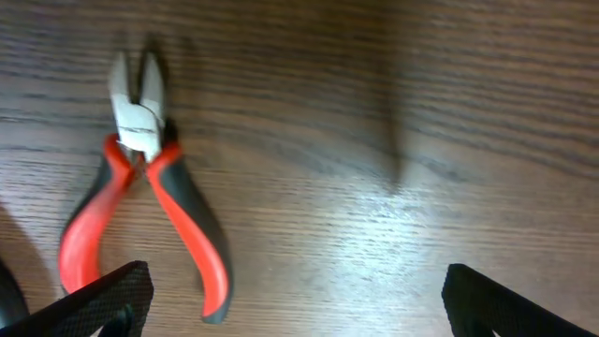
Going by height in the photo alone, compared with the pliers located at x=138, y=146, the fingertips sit lower.
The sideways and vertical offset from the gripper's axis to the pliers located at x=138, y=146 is 0.050 meters to the left and 0.037 meters up.
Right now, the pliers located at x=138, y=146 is 0.065 meters from the gripper tips.
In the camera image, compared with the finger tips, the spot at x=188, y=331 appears lower.
